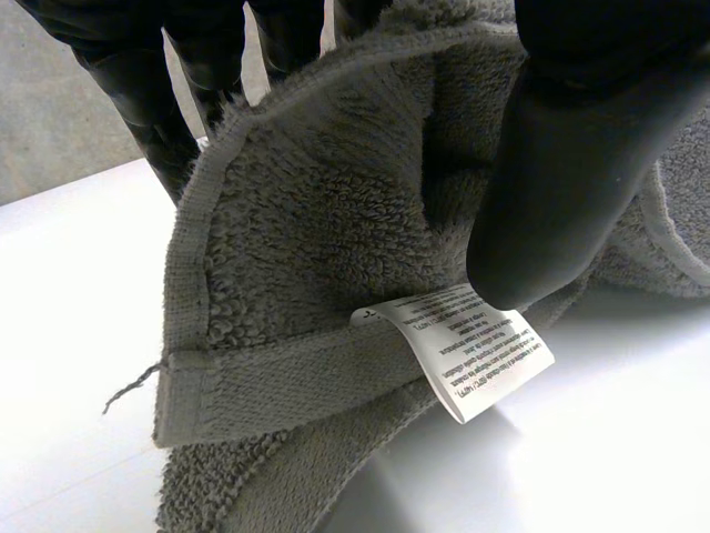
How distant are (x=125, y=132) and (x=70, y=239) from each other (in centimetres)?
22.0

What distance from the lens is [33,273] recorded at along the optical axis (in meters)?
0.40

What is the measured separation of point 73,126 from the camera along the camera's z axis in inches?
22.42

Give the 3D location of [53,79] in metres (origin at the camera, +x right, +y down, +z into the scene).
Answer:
(-0.378, -0.238, 0.539)

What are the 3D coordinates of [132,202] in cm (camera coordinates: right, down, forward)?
(-25.4, -7.7, 49.1)

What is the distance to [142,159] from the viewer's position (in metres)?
0.61

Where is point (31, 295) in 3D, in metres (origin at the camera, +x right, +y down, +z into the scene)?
(-0.278, 0.022, 0.370)

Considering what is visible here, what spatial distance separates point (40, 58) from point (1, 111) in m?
0.08

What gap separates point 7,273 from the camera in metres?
0.41

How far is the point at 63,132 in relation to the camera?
0.57 metres

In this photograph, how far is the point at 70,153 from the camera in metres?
0.58

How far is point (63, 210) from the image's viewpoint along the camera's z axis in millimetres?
517

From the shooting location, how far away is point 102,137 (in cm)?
58.8

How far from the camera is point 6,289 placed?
38.8 centimetres
